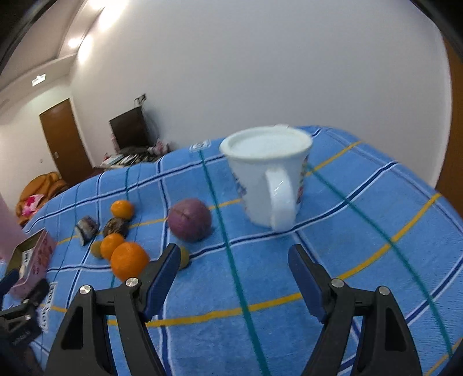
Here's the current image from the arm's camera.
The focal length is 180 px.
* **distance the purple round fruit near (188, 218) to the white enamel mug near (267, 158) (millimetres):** 100
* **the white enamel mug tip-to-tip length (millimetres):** 122
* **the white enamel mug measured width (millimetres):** 77
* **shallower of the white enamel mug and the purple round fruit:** white enamel mug
